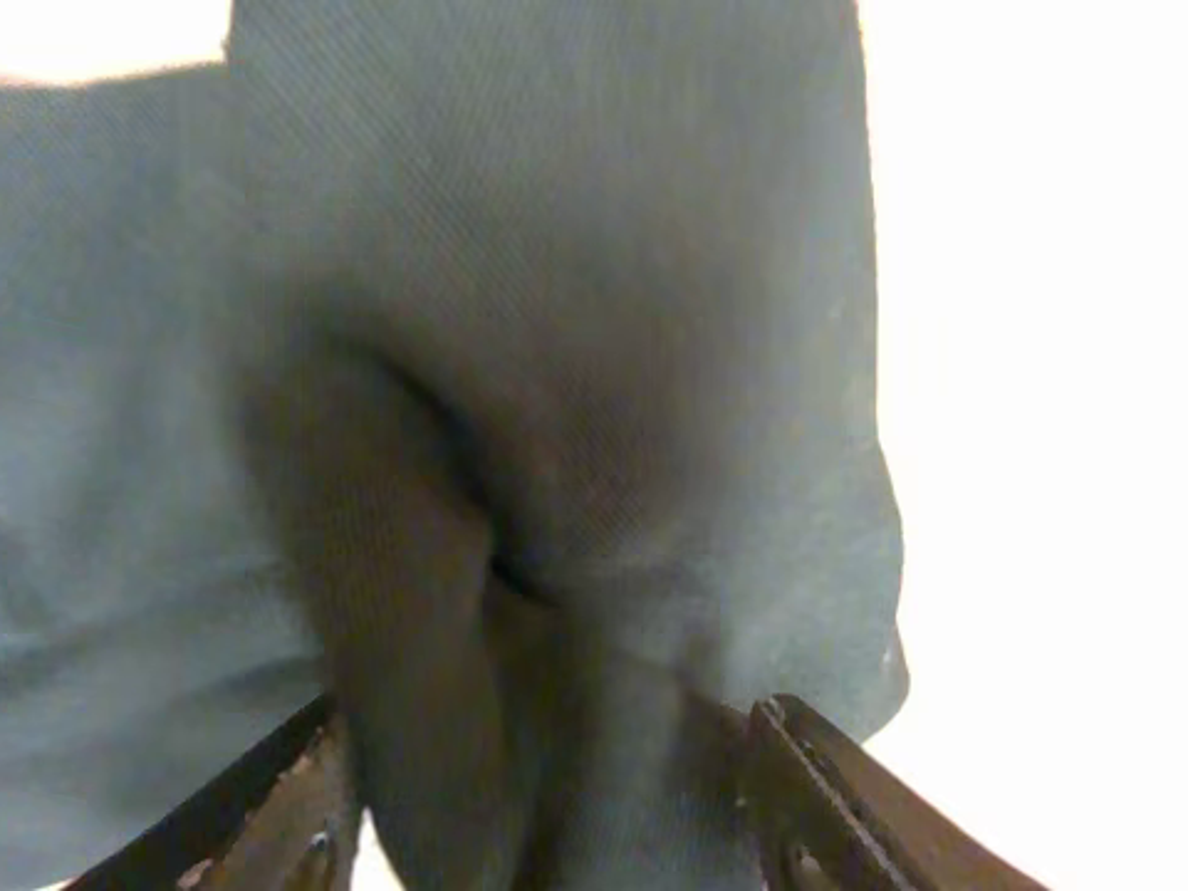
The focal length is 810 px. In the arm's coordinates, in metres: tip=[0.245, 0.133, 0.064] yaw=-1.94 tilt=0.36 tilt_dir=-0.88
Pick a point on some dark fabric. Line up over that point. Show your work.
Dark fabric: at (431, 263)
Spot straight below the gripper: (530, 674)
Error right in the image: about -0.013 m
Error up in the image: about 0.057 m
Image right, in the arm's axes = (cos(yaw), sin(yaw)) = (cos(-1.94), sin(-1.94)) = (-0.361, -0.933)
Image up, in the arm's axes = (-sin(yaw), cos(yaw)) = (0.933, -0.361)
Move = error right * image right + error up * image up = -0.013 * (-0.361, -0.933) + 0.057 * (0.933, -0.361) = (0.058, -0.008) m
Goal = tip + move = (0.245, 0.133) + (0.058, -0.008) = (0.303, 0.125) m
Distance to move = sqrt(0.058^2 + (-0.008)^2) = 0.059 m
Lined up already (within 0.02 m)? 0.059 >= 0.02, so no
